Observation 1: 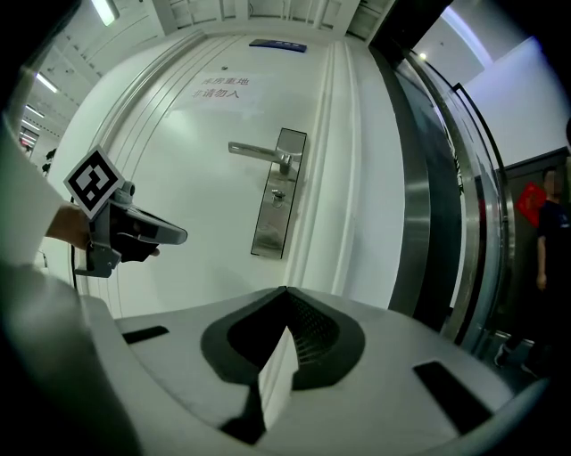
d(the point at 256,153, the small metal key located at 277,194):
100mm.
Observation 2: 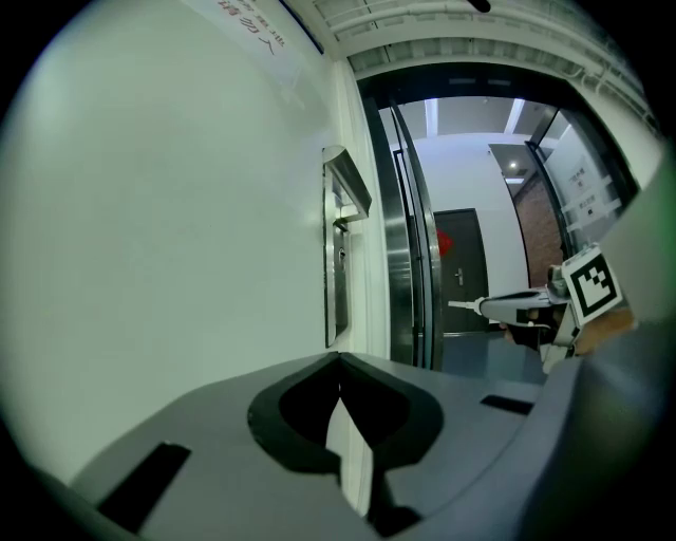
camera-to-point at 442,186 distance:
2654mm.
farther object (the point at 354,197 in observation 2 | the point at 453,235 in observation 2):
The point at 453,235 in observation 2.
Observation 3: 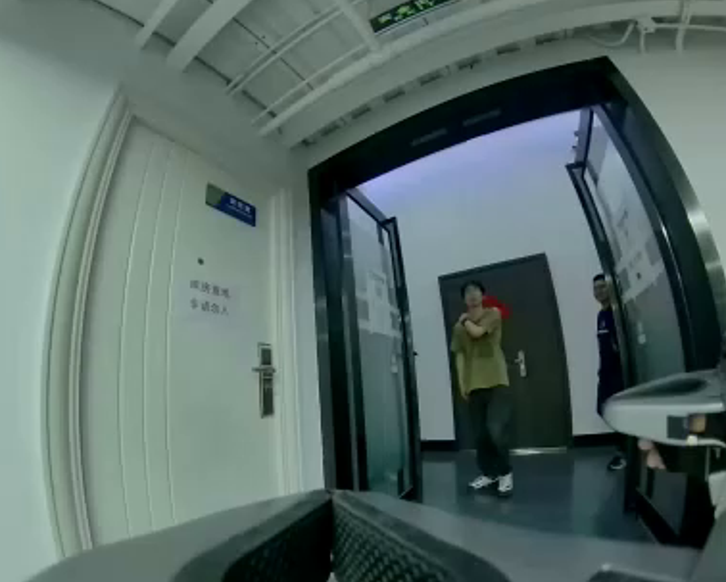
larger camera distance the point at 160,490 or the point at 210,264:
The point at 210,264.
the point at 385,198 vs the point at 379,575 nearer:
The point at 379,575.
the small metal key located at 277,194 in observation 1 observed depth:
302mm.
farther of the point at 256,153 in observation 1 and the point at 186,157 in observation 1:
The point at 186,157 in observation 1.
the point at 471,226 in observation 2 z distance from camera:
2452mm.
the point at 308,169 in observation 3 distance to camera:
1984mm.
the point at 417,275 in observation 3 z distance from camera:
4060mm.
